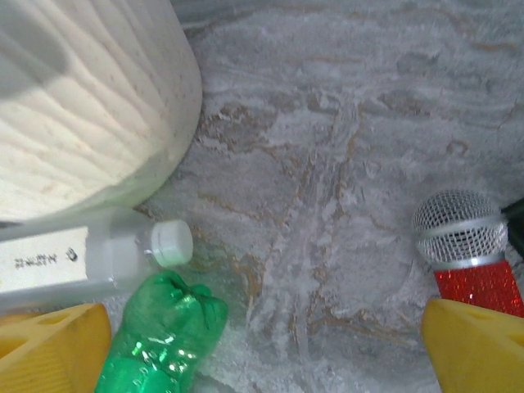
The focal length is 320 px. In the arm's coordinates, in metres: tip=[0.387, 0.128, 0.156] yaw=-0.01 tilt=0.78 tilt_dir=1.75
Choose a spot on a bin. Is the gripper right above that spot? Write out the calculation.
Bin: at (82, 98)
Spot straight below the gripper: (304, 309)
Gap right in the image ≈ -0.092 m
Gap up in the image ≈ 0.100 m
Image right, in the arm's axes = (cos(yaw), sin(yaw)) = (cos(-0.01), sin(-0.01)) = (1.000, -0.010)
Image up, in the arm's axes = (-sin(yaw), cos(yaw)) = (0.010, 1.000)
Move = gap right * image right + gap up * image up = -0.092 * (1.000, -0.010) + 0.100 * (0.010, 1.000) = (-0.091, 0.101) m
Goal = tip + move = (0.387, 0.128) + (-0.091, 0.101) = (0.296, 0.229) m
Distance to move = sqrt((-0.091)^2 + 0.101^2) = 0.136 m
Lined up (within 0.02 m)? 0.136 >= 0.02, so no
